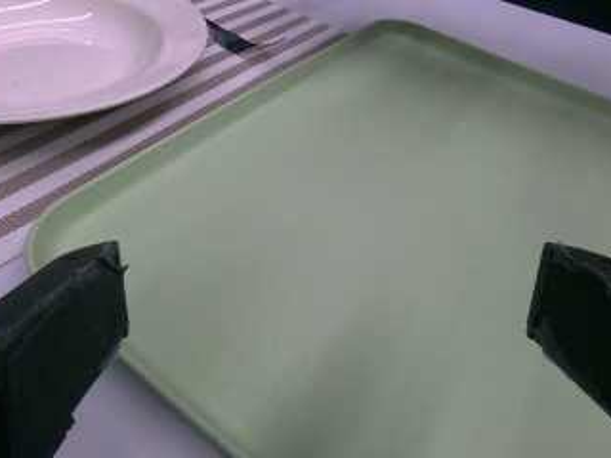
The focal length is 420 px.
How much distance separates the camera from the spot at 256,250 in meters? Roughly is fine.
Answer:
0.20 m or so.
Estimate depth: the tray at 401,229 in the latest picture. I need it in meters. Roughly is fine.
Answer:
That's 0.23 m.
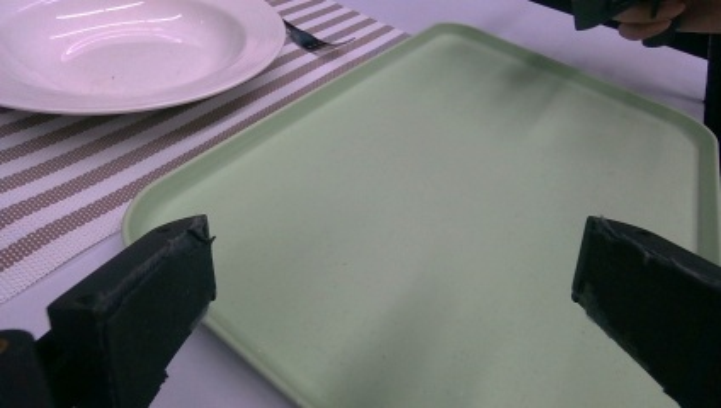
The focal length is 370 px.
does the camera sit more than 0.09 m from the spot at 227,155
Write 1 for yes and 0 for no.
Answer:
1
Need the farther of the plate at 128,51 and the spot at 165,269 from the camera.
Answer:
I think the plate at 128,51.
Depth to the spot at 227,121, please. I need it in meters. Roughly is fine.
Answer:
Somewhere near 0.25 m.
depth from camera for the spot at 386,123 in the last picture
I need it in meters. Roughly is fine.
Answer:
About 0.27 m from the camera.
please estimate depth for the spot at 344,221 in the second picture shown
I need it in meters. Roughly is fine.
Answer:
0.21 m, roughly.
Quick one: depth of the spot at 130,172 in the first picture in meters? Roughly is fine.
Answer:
I'd say 0.21 m.
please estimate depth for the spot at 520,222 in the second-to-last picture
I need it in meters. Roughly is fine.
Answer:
That's 0.24 m.
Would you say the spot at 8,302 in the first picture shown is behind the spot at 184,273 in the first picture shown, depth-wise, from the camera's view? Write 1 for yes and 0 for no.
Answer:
0
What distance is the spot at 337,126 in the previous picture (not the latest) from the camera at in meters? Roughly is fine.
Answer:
It's roughly 0.28 m from the lens.
